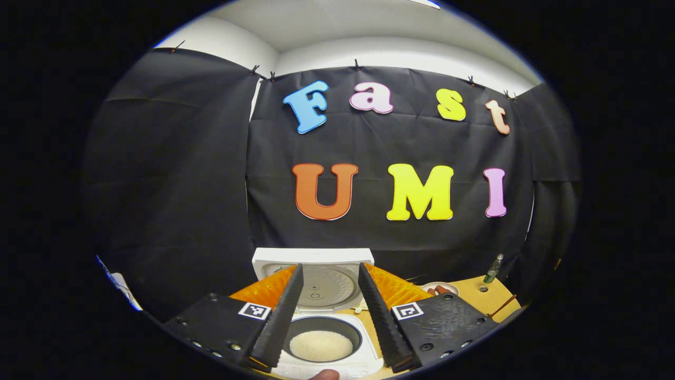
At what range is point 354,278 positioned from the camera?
0.932ft

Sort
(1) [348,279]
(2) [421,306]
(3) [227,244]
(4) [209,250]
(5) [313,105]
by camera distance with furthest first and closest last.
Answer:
(5) [313,105] → (3) [227,244] → (4) [209,250] → (1) [348,279] → (2) [421,306]

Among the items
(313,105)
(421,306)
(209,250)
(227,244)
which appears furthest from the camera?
(313,105)

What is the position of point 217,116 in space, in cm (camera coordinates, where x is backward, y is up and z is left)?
(-57.1, 40.1, 56.1)

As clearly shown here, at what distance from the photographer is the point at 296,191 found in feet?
2.57

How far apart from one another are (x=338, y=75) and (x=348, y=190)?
731 millimetres

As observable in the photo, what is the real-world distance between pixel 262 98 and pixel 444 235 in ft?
4.22

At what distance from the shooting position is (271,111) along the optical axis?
787 millimetres

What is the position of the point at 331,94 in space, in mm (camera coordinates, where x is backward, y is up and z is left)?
(-742, 572, 24)

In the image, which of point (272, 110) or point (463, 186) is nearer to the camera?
point (463, 186)

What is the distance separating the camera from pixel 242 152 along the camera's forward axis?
733mm

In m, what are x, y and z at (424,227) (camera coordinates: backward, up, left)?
(-0.685, -0.188, -0.407)

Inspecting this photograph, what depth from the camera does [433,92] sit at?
2.045 ft

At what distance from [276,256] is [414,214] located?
637 mm

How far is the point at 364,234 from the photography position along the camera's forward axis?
73.7 centimetres

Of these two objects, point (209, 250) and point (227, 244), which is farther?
point (227, 244)

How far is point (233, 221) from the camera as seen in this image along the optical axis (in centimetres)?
68.7

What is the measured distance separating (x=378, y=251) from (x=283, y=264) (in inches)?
22.58

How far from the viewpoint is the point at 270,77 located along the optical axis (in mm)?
774

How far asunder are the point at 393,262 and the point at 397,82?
103.3cm

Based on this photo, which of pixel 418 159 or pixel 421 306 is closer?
pixel 421 306

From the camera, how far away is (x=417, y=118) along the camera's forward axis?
2.208 feet

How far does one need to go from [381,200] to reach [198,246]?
2.822ft
